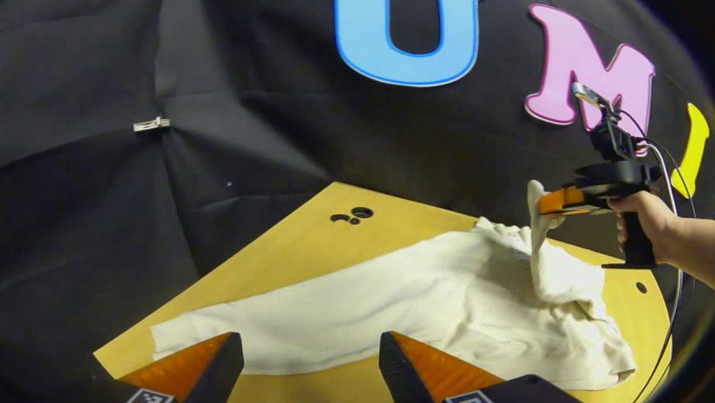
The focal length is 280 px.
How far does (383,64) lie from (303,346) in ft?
1.915

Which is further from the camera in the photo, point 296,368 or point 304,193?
point 304,193

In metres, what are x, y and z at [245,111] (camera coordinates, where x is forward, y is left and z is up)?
(0.673, 0.293, 0.282)

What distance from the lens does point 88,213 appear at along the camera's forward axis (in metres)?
0.418

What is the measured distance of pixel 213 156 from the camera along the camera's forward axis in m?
0.676

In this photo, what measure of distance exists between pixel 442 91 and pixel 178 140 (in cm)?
65.5

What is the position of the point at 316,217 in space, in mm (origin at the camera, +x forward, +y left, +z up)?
(613, 92, -41)

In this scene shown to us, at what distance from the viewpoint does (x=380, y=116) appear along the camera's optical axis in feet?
1.964

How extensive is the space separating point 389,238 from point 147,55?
0.794 m

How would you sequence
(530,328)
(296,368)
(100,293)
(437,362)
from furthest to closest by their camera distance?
(100,293)
(530,328)
(296,368)
(437,362)

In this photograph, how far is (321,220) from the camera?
0.604 meters

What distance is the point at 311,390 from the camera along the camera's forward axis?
10.08 inches

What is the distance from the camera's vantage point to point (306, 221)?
59.1 cm

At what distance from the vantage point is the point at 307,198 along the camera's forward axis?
0.782 metres

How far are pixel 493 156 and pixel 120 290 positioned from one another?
3.244 feet

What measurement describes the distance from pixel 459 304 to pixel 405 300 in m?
0.095

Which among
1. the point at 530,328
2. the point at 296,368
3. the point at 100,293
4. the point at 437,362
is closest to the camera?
the point at 437,362

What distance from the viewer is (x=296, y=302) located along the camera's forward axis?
0.386 m

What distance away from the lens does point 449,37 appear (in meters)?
0.431

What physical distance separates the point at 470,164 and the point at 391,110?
0.729ft

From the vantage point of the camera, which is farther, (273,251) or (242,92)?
(242,92)

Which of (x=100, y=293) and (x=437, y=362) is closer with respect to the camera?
(x=437, y=362)

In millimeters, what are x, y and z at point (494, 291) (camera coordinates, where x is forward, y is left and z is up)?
(438, -255, -178)
